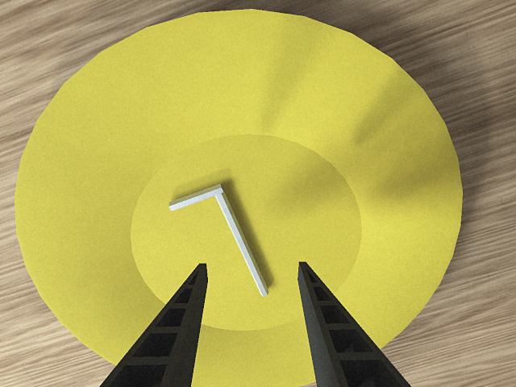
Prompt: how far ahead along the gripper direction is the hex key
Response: 1.1 inches.

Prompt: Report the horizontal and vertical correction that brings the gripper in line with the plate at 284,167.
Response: Right: 0.7 inches, then up: 1.7 inches.

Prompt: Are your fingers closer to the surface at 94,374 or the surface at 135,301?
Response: The surface at 135,301.

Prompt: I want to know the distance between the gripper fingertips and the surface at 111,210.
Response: 3.4 inches.

